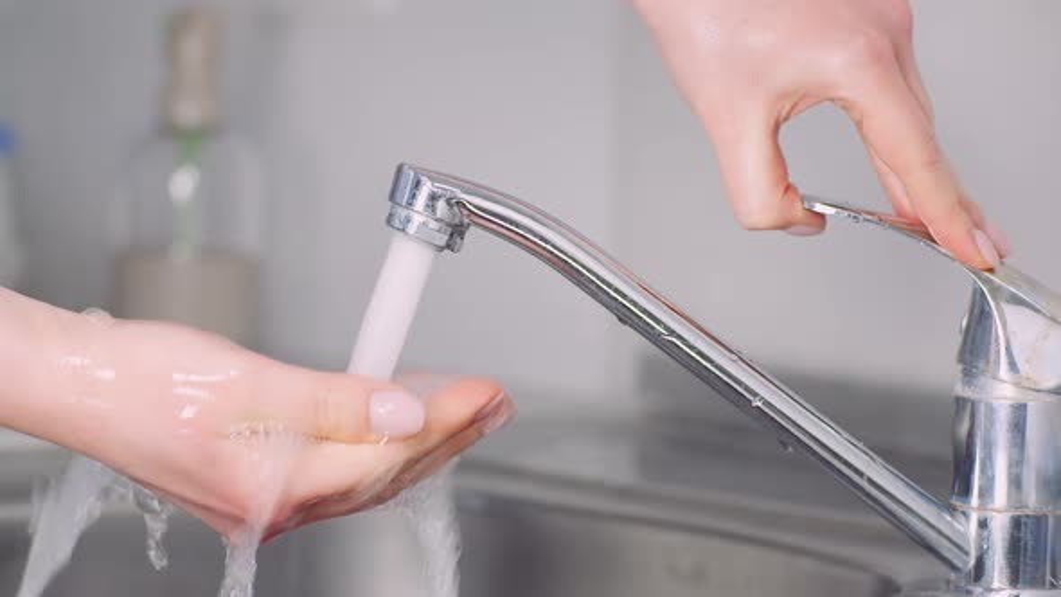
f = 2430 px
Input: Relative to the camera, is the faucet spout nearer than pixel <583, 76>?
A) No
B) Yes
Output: B)
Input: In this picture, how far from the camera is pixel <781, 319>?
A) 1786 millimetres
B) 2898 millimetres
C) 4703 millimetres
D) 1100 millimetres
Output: D)
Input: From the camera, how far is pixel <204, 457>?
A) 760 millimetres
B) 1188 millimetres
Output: A)
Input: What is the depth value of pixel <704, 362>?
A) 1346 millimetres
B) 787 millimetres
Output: B)
